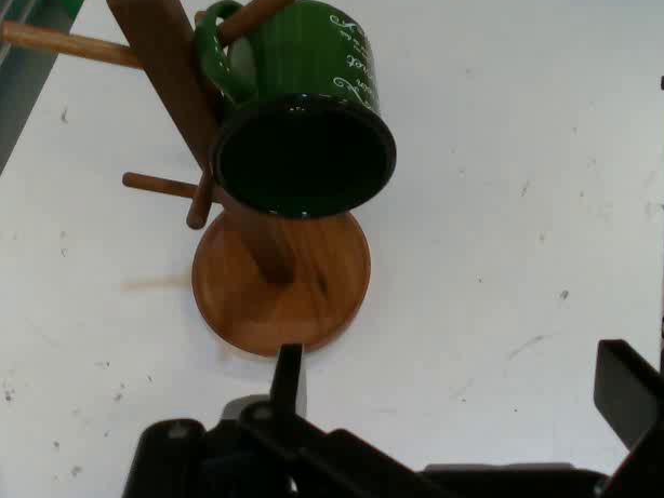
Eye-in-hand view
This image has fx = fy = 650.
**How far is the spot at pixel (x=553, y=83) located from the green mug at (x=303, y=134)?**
351 millimeters

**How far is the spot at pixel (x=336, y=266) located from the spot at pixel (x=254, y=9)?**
289 millimeters

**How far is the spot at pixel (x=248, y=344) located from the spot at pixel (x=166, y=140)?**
231 millimeters

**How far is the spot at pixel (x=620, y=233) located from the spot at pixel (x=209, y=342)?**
339 millimeters

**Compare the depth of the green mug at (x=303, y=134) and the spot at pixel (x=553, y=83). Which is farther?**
the spot at pixel (x=553, y=83)

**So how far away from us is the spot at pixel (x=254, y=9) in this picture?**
274 millimeters

